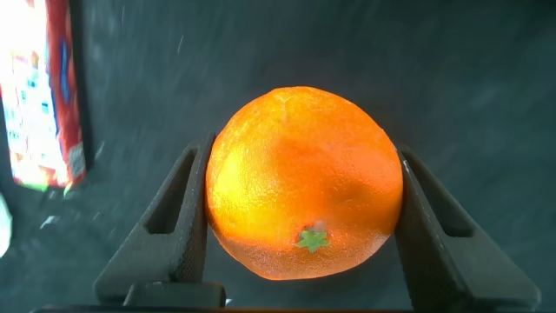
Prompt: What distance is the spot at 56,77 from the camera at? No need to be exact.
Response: About 14 centimetres.

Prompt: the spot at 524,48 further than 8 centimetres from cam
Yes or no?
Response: Yes.

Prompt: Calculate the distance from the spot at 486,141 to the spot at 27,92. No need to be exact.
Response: About 27 centimetres.

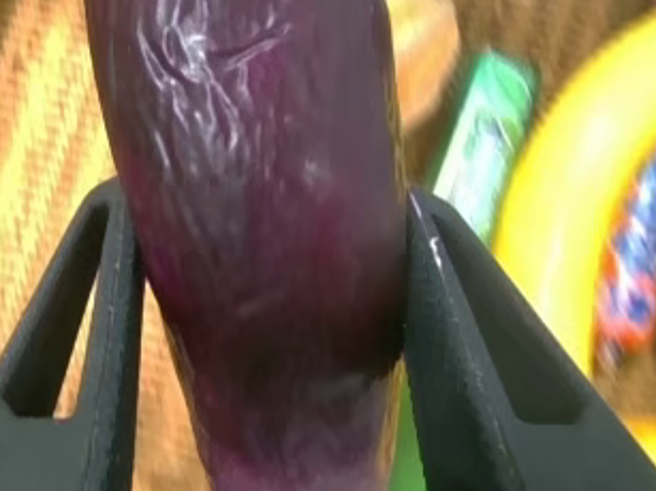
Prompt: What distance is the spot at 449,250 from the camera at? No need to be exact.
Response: About 11 centimetres.

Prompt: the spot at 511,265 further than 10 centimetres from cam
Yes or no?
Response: Yes.

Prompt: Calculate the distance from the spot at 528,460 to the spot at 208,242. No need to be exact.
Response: About 5 centimetres.

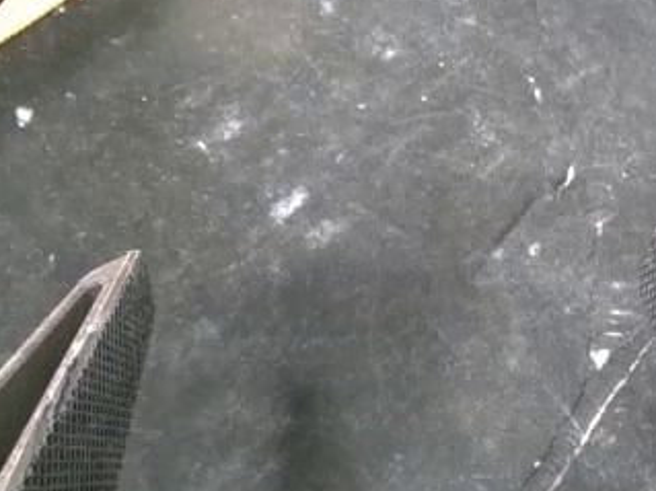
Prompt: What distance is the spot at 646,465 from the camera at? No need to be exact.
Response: About 20 centimetres.

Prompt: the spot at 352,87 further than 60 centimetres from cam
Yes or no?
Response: No.

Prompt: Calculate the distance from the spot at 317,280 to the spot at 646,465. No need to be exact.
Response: About 12 centimetres.

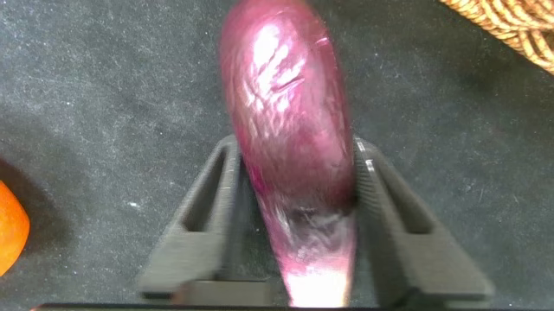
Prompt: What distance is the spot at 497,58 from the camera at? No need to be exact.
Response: About 12 centimetres.

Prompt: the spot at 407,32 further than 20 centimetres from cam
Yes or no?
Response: No.

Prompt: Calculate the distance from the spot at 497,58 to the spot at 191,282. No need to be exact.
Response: About 15 centimetres.

